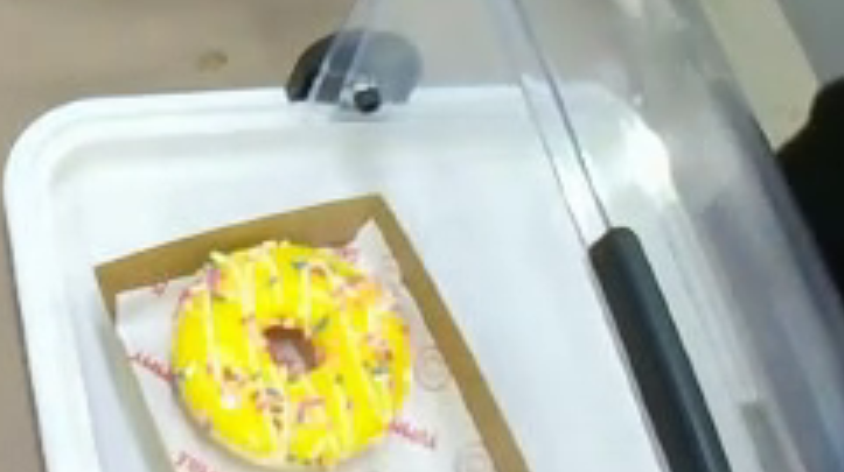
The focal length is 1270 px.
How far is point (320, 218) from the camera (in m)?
0.52
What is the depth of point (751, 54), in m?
2.09
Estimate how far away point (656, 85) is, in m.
0.41
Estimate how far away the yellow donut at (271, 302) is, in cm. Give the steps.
Actual size ≈ 9.3 cm
Edge pixels: (173, 354), (407, 354)
Size in pixels = 407 − 173 = 234 px
Distance from the camera = focal length × actual size / size in pixels = 1270 × 9.3 / 234 = 50.5 cm
